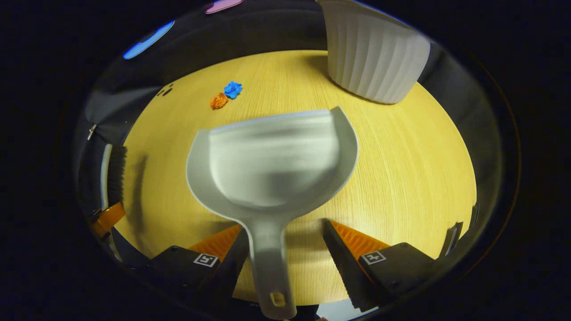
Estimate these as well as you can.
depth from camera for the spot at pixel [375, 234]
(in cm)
12.2
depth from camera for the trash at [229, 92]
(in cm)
22.6
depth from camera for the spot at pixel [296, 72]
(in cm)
26.1
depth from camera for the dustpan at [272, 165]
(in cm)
16.6
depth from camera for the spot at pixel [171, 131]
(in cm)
22.4
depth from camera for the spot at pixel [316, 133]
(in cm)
17.1
